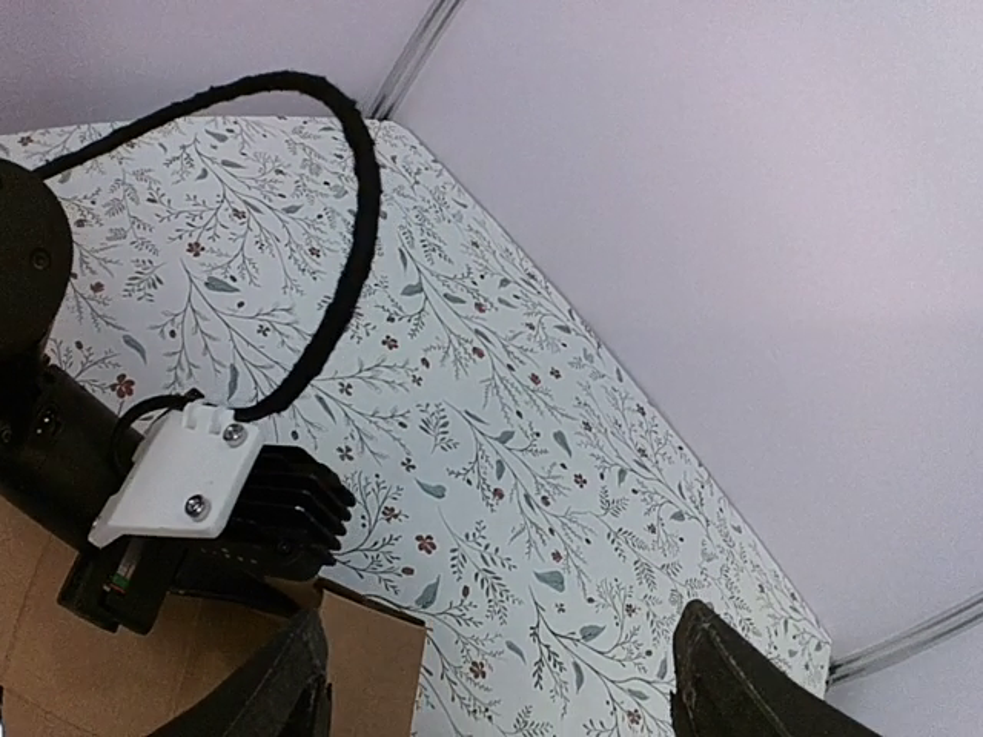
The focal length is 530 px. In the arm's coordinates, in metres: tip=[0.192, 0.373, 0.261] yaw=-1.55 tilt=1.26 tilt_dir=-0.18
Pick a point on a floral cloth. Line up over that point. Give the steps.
Floral cloth: pixel (538, 515)
Going straight down, the gripper lands at: (336, 694)
Gap right in the picture: about 0.204 m
Gap up in the picture: about 0.200 m
Picture right, in the arm's axes = (cos(yaw), sin(yaw)) = (cos(-1.55), sin(-1.55)) = (0.021, -1.000)
Picture up, in the arm's axes = (-sin(yaw), cos(yaw)) = (1.000, 0.021)
Move = gap right * picture right + gap up * picture up = 0.204 * (0.021, -1.000) + 0.200 * (1.000, 0.021) = (0.204, -0.200) m
Target = tip + move = (0.192, 0.373) + (0.204, -0.200) = (0.396, 0.173) m
Distance to move = sqrt(0.204^2 + (-0.200)^2) = 0.286 m
Already lined up (within 0.02 m)? 0.286 >= 0.02, so no
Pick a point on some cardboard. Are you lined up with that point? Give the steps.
Cardboard: pixel (377, 659)
Going straight down, the gripper lands at: (336, 694)
Gap right in the picture: about 0.015 m
Gap up in the picture: about 0.018 m
Picture right, in the arm's axes = (cos(yaw), sin(yaw)) = (cos(-1.55), sin(-1.55)) = (0.021, -1.000)
Picture up, in the arm's axes = (-sin(yaw), cos(yaw)) = (1.000, 0.021)
Move = gap right * picture right + gap up * picture up = 0.015 * (0.021, -1.000) + 0.018 * (1.000, 0.021) = (0.018, -0.015) m
Target = tip + move = (0.192, 0.373) + (0.018, -0.015) = (0.210, 0.358) m
Distance to move = sqrt(0.018^2 + (-0.015)^2) = 0.023 m
Lined up (within 0.02 m)? 0.023 >= 0.02, so no
